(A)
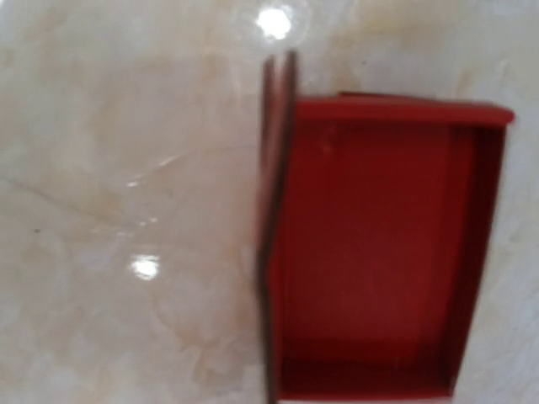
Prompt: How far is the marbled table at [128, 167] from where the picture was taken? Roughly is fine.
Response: 0.16 metres.

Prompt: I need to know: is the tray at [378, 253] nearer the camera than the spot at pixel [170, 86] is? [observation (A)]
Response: No.

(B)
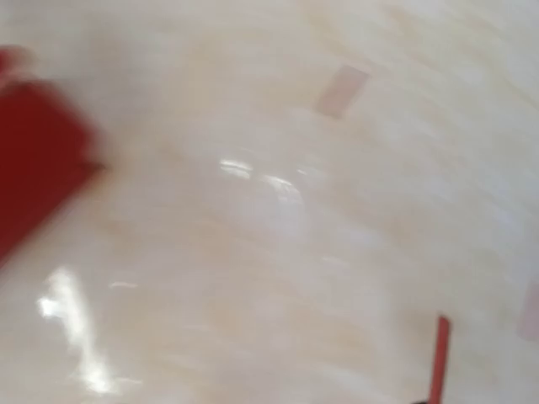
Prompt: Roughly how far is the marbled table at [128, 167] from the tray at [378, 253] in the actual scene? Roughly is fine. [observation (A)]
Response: 0.11 metres.

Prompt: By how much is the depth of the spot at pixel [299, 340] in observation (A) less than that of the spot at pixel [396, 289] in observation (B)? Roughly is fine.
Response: 0.05 metres.

